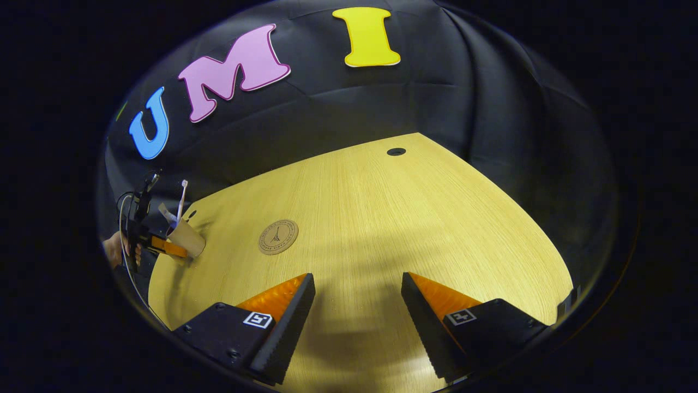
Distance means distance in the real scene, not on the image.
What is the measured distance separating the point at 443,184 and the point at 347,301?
27.8cm

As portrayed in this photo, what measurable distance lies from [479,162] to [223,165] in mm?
896

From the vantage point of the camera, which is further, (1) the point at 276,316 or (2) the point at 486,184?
(2) the point at 486,184

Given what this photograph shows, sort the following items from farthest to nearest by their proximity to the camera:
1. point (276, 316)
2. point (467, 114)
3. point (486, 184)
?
point (467, 114), point (486, 184), point (276, 316)

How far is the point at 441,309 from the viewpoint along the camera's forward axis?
0.078m

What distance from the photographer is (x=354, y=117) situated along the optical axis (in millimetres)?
479

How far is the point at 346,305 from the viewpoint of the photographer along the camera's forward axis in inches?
6.73

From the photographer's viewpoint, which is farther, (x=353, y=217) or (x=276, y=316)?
(x=353, y=217)

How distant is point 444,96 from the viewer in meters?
0.409

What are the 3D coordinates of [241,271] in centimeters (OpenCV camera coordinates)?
(-19.6, 14.1, 24.7)

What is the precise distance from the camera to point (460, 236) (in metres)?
0.204

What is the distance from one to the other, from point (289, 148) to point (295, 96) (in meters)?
0.197

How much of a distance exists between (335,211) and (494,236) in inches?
10.65

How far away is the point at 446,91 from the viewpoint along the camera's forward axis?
1.291ft

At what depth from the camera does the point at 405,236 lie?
23.3 cm

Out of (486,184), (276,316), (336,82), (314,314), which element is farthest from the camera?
(336,82)

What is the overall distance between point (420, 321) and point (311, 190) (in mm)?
364

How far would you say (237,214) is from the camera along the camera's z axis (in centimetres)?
40.9

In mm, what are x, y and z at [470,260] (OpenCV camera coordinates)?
(150, 84, 169)

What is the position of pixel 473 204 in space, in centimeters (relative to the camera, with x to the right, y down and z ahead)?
(20.3, 0.6, 23.8)

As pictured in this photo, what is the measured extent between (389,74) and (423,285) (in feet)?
1.831

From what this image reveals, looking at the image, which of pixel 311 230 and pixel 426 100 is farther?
pixel 426 100

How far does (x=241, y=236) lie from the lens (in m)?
0.328
